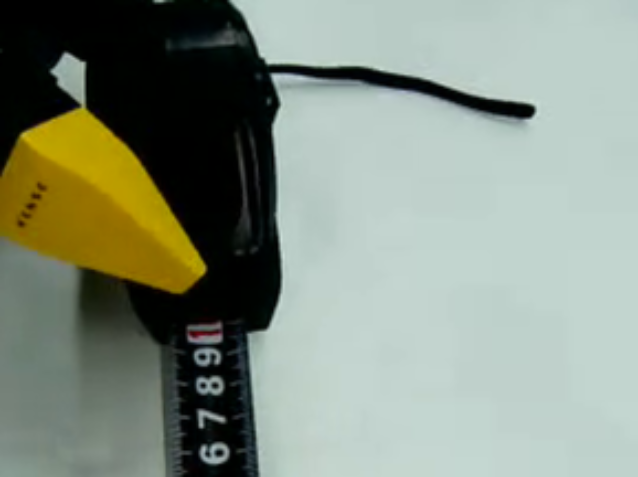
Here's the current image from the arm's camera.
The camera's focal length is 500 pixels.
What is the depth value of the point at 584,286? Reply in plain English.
18.0 cm, roughly.
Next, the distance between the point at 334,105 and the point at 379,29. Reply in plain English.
That's roughly 9.1 cm.
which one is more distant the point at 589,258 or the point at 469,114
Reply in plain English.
That would be the point at 469,114.
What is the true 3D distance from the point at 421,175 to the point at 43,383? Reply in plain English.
Straight line: 16.3 cm.
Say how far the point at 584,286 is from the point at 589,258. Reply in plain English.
I'd say 1.6 cm.
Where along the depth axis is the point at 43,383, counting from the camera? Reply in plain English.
Looks like 13.8 cm.
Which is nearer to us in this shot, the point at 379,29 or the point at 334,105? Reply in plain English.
Closer: the point at 334,105
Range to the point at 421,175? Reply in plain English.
About 20.5 cm.
